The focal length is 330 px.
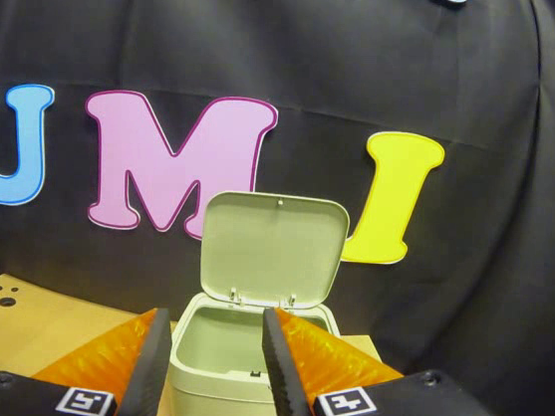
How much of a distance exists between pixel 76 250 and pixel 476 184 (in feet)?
2.880

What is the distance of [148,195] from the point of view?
0.548 metres

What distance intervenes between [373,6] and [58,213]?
77.9 cm

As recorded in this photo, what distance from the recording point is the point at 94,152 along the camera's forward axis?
0.511 metres

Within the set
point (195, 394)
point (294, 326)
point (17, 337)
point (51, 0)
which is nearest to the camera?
point (294, 326)

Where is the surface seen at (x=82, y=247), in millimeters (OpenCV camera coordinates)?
(-418, 108, 603)

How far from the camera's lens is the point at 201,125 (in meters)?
0.507

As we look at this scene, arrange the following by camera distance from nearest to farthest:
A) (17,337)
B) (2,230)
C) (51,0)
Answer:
(51,0) < (17,337) < (2,230)

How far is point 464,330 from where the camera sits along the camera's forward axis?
65.0 cm

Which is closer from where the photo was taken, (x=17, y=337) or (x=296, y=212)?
(x=296, y=212)

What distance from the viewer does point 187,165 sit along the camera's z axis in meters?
0.531

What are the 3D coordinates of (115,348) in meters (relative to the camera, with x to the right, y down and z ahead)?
(-0.059, 0.065, 0.103)

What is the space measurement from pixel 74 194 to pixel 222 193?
0.363m

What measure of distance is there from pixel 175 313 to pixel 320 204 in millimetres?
518

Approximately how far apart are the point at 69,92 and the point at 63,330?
0.616m

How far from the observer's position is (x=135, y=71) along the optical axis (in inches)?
18.18

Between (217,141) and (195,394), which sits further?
(217,141)

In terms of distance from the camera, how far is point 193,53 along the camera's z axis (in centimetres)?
46.2

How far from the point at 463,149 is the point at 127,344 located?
2.114ft

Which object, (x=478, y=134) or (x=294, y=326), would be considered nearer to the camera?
(x=294, y=326)

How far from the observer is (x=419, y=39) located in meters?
0.476

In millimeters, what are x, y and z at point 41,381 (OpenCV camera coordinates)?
(-64, 62, 62)

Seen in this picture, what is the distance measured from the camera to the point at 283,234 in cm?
41.4
